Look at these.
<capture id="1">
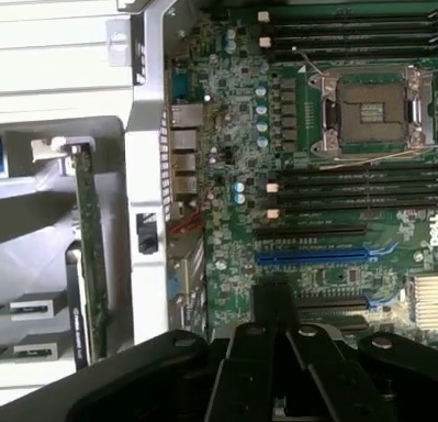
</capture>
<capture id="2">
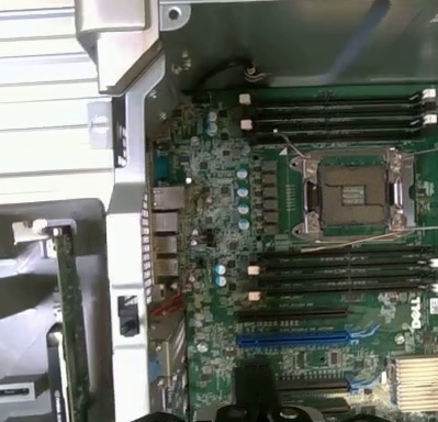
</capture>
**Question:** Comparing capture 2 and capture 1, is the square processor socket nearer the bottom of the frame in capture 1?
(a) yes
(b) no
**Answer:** (b) no

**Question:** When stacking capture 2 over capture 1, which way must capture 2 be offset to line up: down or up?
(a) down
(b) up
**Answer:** (b) up

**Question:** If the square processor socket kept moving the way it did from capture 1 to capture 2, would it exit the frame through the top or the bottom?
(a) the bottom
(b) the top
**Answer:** (a) the bottom

